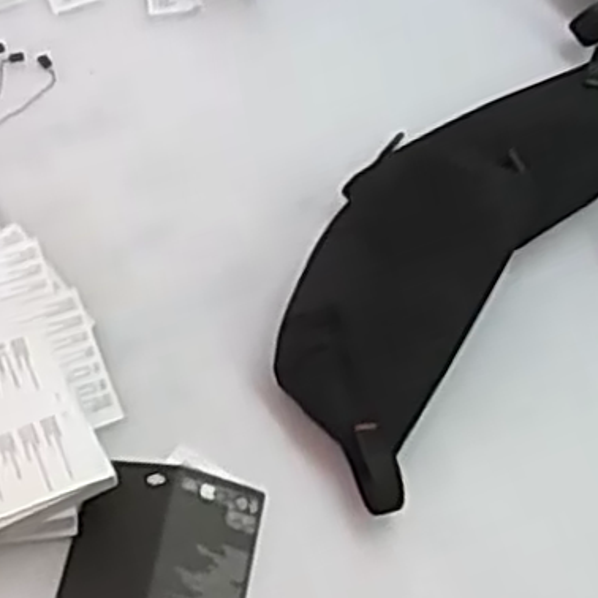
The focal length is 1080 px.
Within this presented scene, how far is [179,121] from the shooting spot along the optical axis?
28.19 inches

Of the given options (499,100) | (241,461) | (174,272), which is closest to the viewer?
(241,461)

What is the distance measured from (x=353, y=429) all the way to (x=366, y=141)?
202 millimetres

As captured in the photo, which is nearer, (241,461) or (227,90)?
(241,461)

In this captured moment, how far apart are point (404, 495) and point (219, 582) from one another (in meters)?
0.108

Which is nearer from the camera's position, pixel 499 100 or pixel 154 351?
pixel 154 351

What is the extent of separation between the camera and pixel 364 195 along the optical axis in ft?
2.112

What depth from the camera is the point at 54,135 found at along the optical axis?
703 millimetres

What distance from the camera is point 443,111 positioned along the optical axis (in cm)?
70.9

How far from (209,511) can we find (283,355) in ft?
0.307

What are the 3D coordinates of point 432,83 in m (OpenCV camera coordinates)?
(0.089, -0.144, 0.725)

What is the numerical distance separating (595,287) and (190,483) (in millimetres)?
278

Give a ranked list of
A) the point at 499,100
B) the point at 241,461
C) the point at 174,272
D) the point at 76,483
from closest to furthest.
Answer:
the point at 76,483 → the point at 241,461 → the point at 174,272 → the point at 499,100

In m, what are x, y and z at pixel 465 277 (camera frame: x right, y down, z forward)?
(0.095, -0.012, 0.620)

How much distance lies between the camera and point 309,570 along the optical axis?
55.3 cm

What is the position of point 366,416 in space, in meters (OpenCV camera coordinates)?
(0.036, 0.064, 0.583)

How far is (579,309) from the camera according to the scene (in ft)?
2.154

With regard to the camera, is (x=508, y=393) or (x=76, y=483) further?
(x=508, y=393)

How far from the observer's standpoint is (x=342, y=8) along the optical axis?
756 mm

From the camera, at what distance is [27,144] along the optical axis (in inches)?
27.46

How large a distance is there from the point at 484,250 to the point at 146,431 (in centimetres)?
22.2

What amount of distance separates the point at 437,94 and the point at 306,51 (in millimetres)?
93

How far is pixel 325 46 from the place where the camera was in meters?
0.732
